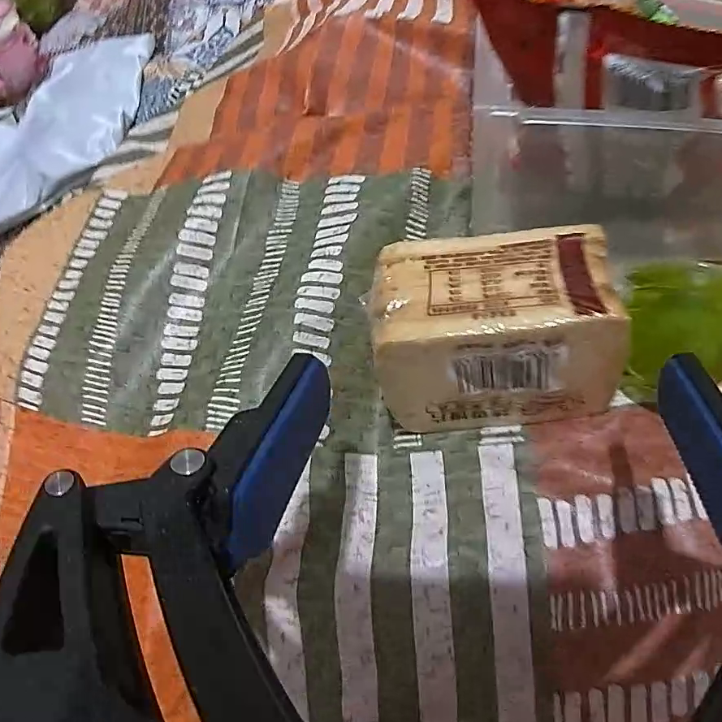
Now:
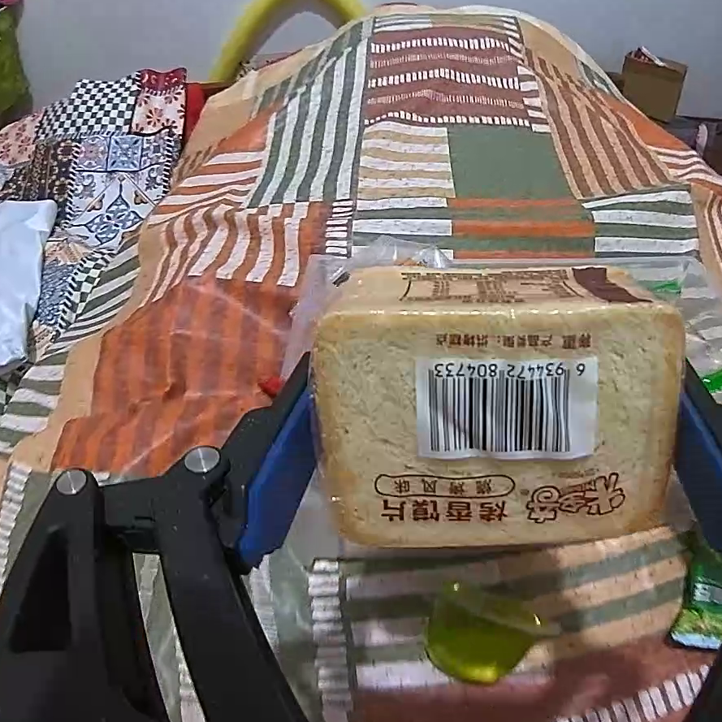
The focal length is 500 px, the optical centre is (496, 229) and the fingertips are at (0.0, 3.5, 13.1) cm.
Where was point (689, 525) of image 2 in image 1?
out of view
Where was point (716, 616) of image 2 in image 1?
out of view
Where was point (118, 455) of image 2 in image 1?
[245, 155]
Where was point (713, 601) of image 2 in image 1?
out of view
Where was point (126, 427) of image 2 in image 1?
[255, 136]
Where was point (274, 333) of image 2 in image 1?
[426, 65]
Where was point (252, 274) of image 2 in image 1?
[403, 14]
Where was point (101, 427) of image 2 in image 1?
[223, 144]
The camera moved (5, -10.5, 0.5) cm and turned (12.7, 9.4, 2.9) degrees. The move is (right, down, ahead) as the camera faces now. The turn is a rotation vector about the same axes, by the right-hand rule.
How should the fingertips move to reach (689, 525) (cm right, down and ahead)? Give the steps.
Same point in image 1: out of view, so can't triangulate
Depth by eye ≈ 22.6 cm
Right of the camera ≈ 10.6 cm
Down from the camera ≈ 16.4 cm
Offset = (right, down, depth) - fingertips = (10.6, 16.4, 22.6) - (0.0, 3.5, 13.1) = (10.6, 12.9, 9.5) cm
Between the fingers? no
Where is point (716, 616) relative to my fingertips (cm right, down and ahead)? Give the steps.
Same point in image 1: out of view, so can't triangulate
Depth by eye ≈ 16.9 cm
Right of the camera ≈ 10.6 cm
Down from the camera ≈ 18.6 cm
Offset = (right, down, depth) - fingertips = (10.6, 18.6, 16.9) - (0.0, 3.5, 13.1) = (10.6, 15.1, 3.8) cm
Between the fingers? no
